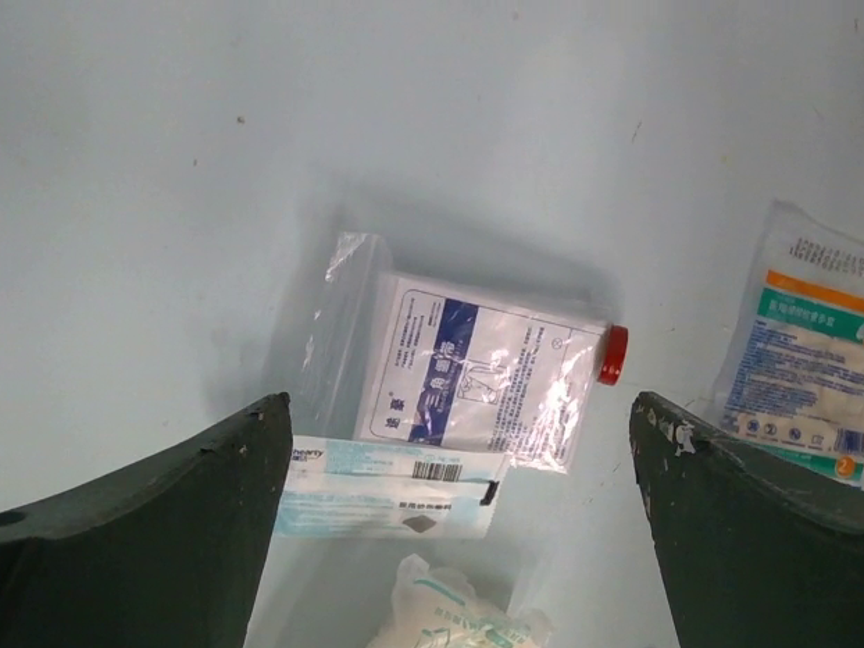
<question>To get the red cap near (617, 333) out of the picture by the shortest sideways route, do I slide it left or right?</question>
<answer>right</answer>
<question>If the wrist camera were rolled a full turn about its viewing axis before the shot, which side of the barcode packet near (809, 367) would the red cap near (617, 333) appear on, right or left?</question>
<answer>left</answer>
